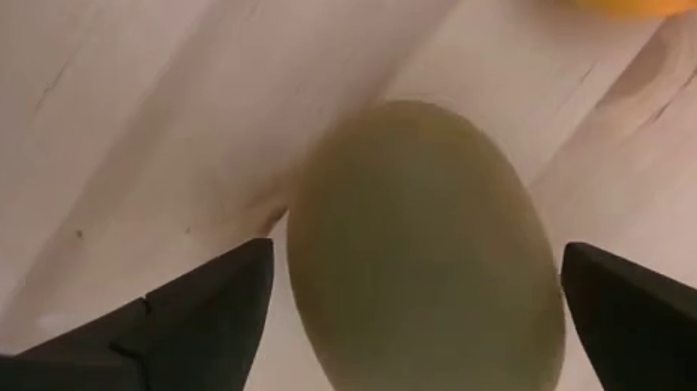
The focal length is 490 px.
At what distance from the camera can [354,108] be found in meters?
0.12

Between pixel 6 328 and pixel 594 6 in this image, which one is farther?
pixel 6 328

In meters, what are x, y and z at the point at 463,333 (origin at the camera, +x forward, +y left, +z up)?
(0.091, -0.022, -0.026)

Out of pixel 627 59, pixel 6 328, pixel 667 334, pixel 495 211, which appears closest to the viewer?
pixel 667 334

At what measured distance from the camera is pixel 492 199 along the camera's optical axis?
95 mm

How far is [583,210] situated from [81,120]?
0.428 ft

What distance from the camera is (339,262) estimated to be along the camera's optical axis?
0.09 metres

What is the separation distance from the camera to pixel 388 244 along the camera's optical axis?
0.297 ft

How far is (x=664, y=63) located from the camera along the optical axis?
114 mm

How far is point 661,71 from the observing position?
0.12 m

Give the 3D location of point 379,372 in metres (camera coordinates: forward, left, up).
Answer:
(0.093, -0.006, -0.033)

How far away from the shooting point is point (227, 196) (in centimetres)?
12.8

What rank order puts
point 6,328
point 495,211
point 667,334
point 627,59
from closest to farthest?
point 667,334 < point 495,211 < point 627,59 < point 6,328

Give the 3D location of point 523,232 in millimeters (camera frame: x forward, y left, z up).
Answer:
(97, -36, -8)

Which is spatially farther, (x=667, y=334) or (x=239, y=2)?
(x=239, y=2)

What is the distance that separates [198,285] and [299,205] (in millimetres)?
26

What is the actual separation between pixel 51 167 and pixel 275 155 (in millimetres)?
58

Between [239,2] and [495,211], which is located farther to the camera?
[239,2]

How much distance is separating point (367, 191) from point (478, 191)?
0.071 ft

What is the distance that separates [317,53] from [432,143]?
44mm

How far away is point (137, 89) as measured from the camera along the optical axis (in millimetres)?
124

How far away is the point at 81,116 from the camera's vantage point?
126 millimetres
